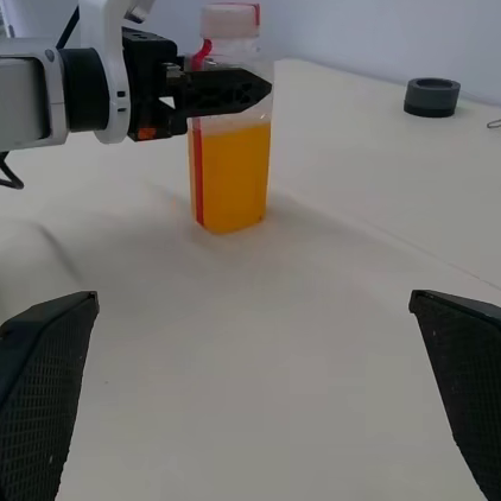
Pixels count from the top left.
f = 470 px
width (the white cap located at column 228, row 20): 23 mm
the bottle located at column 230, row 143 depth (from camera): 339 mm
the white cap located at column 228, row 20–the bottle located at column 230, row 143 distance: 80 mm
